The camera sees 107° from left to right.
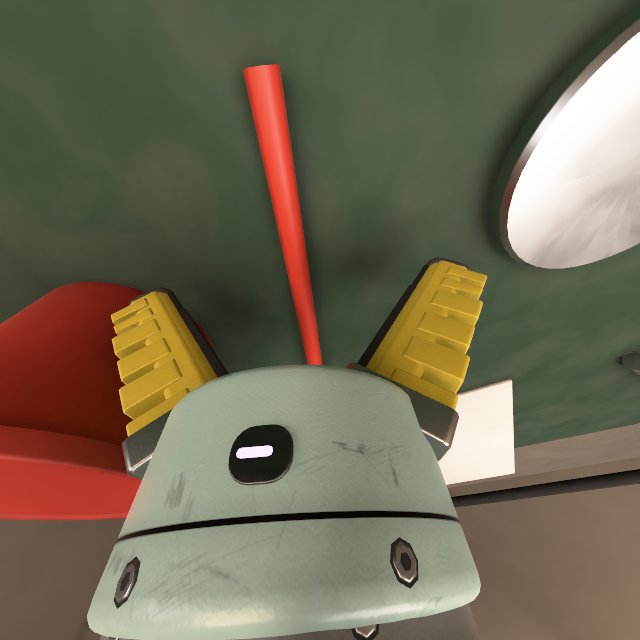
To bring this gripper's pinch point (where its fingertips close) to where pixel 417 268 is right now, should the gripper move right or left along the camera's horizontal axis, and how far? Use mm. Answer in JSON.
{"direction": "right", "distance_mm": 67}

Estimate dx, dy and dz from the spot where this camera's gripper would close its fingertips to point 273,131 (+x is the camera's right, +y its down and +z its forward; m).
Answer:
(-0.007, -0.056, -0.034)

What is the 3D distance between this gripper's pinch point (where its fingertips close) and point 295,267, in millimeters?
17

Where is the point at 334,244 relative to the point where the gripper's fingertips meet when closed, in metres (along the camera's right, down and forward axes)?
(0.017, -0.030, 0.009)

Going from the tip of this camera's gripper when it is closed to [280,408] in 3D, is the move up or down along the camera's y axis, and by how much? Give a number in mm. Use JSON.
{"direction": "down", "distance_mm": 26}

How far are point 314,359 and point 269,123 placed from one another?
137mm

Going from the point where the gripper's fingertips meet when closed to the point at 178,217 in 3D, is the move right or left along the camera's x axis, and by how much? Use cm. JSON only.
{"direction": "left", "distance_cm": 5.8}

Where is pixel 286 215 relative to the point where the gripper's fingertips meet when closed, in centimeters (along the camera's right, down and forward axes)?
(-0.5, -3.5, -1.4)

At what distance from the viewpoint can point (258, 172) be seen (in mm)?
102

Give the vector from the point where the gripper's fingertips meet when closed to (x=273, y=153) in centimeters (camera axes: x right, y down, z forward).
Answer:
(-0.8, -5.1, -3.0)

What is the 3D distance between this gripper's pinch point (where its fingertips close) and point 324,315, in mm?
47

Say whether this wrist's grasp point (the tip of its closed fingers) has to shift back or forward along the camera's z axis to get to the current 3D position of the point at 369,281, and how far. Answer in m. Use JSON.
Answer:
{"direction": "forward", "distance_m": 0.027}

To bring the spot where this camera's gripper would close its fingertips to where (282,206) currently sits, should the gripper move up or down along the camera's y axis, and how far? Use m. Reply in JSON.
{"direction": "up", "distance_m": 0.038}

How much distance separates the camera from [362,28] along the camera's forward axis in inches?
2.98

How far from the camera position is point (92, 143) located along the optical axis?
0.303 ft

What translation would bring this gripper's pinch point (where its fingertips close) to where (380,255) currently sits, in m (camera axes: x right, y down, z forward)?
(0.043, -0.026, 0.015)

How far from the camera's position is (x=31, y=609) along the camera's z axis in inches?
56.96

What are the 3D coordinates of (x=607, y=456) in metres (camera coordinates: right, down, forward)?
(0.578, 0.275, 0.475)
